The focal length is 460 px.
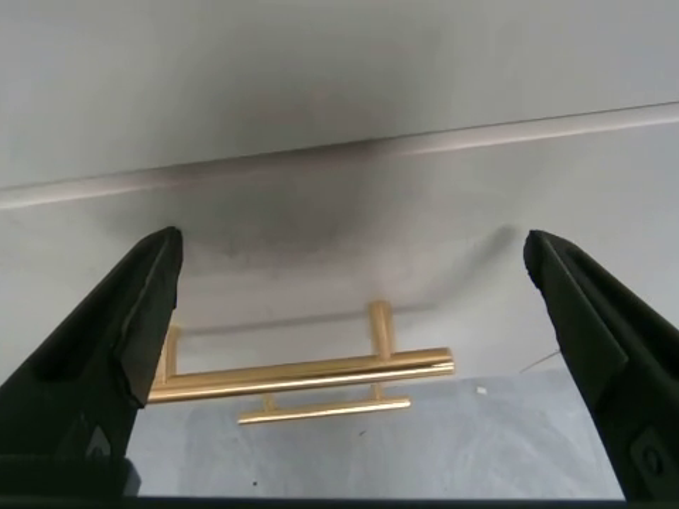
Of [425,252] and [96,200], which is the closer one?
[96,200]

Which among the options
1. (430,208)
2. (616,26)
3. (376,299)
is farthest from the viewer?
(376,299)

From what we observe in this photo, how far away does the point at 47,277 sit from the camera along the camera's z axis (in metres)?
0.170

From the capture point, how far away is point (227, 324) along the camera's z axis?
0.712 ft

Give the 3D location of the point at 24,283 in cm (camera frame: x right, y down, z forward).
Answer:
(-12.0, 1.1, 17.2)

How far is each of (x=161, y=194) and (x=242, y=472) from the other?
572 mm

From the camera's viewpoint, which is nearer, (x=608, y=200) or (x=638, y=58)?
(x=638, y=58)

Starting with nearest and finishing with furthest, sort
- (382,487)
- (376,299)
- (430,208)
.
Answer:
(430,208) < (376,299) < (382,487)

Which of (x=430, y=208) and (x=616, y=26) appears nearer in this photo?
(x=616, y=26)

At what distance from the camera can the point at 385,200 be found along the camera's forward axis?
0.495ft

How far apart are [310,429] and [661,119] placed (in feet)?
1.896

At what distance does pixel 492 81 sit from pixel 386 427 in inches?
22.36

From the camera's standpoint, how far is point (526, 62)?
11.6cm

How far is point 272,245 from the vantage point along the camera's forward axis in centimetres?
16.6

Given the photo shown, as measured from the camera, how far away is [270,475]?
608 mm

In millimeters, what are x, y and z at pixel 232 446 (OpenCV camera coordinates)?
(-146, 261, 627)

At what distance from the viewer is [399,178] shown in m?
0.142

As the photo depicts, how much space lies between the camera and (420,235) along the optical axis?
17.0 cm

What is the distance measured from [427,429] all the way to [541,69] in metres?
0.568

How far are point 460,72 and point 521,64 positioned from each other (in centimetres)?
1.5

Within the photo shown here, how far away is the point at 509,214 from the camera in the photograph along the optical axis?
0.534 ft

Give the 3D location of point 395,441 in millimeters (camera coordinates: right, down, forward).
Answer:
(71, 244, 609)

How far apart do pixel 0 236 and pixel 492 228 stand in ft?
0.549
